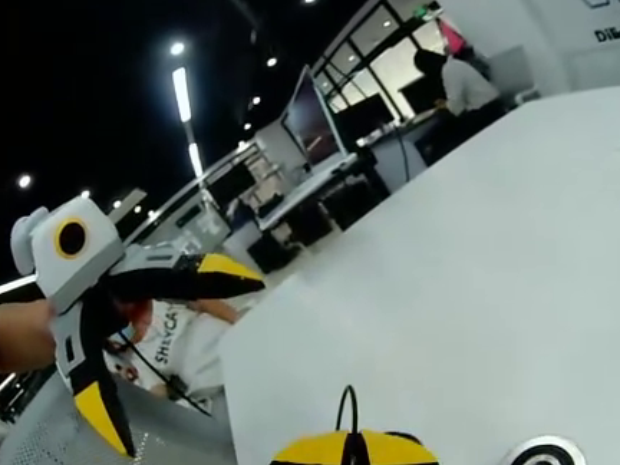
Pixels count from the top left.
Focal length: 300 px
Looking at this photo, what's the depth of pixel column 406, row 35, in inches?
Approximately 116.2 in.
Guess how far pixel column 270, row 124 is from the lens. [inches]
Approximately 201.3 in.
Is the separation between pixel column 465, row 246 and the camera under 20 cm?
No.
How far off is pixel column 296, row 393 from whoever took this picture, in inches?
Approximately 9.8 in.
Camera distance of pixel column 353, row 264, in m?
Approximately 0.434 m.
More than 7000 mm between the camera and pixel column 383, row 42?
No.
